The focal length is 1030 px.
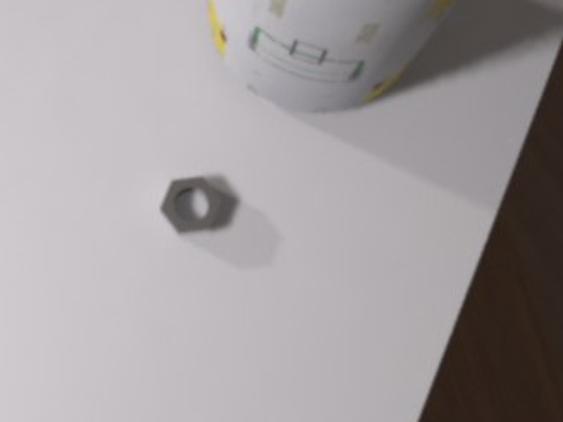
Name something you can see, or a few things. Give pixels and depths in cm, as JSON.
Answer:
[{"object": "nut", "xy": [190, 186], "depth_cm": 30.2}]

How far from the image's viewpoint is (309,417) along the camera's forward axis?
305mm

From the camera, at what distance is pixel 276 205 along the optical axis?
313 mm

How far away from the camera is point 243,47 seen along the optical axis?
281 millimetres

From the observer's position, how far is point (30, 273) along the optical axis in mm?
302
